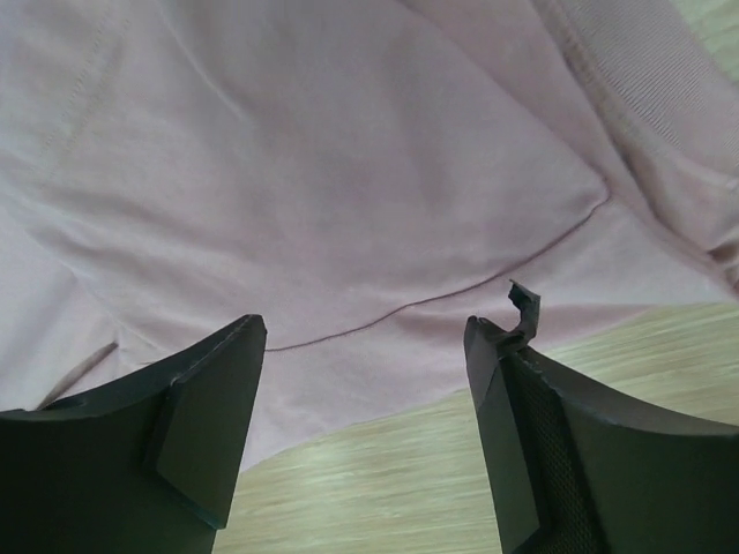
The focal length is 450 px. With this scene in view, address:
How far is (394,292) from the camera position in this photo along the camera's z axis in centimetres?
20.2

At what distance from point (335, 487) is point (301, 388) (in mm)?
108

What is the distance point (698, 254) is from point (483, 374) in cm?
10.9

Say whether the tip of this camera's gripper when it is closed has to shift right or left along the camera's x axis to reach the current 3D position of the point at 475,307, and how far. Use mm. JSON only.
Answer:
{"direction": "right", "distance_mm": 49}

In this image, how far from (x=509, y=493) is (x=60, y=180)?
0.655 ft

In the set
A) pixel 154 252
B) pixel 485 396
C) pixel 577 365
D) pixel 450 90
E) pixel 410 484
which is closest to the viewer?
pixel 485 396

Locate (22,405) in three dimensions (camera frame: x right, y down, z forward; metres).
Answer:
(-0.209, 0.077, 0.268)

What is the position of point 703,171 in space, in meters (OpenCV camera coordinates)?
(0.118, -0.037, 0.158)

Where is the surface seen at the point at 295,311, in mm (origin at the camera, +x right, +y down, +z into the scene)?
(-34, 15, 201)

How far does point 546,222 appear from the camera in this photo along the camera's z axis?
0.18 m

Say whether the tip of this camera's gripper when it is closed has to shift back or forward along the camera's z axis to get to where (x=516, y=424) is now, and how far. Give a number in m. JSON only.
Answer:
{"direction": "back", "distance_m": 0.046}

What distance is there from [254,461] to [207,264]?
0.12m

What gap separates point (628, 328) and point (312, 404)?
5.95 inches

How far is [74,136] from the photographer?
0.566ft

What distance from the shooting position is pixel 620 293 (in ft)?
0.62

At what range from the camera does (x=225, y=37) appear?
0.474 ft

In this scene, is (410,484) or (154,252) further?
(410,484)

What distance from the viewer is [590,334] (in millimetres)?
202

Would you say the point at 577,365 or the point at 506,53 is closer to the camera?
the point at 506,53

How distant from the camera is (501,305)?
199 mm

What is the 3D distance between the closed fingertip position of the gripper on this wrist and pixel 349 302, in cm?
5.6

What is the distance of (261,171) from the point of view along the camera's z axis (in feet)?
0.54

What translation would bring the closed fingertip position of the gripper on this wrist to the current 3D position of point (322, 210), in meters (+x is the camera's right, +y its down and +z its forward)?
(-0.016, -0.043, 0.026)

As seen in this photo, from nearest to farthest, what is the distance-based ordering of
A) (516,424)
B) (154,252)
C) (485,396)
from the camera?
1. (516,424)
2. (485,396)
3. (154,252)

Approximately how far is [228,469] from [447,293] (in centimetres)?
11.6

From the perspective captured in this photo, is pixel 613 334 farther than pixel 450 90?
Yes

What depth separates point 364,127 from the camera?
0.528 ft
